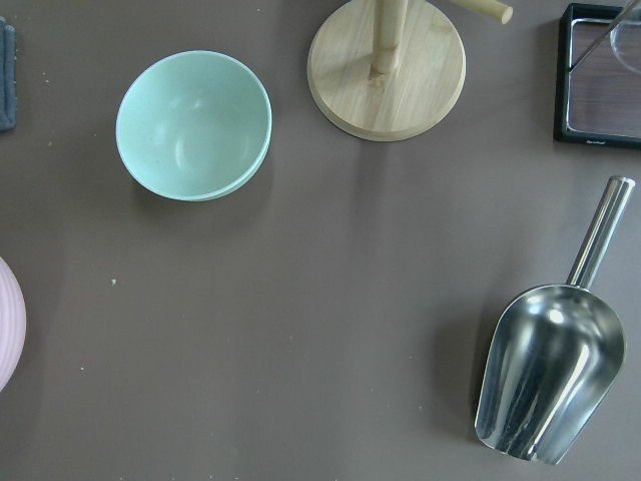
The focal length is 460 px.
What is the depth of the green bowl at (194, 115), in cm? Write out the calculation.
Real size ≈ 13.3 cm
Opposite edges: (116, 125), (270, 125)
Size in pixels = 270 − 116 = 154 px
Depth = focal length × real size ÷ size in pixels = 460 × 13.3 ÷ 154 = 39.7 cm
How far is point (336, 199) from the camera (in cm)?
42.9
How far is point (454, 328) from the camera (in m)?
0.402
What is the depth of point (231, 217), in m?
0.433
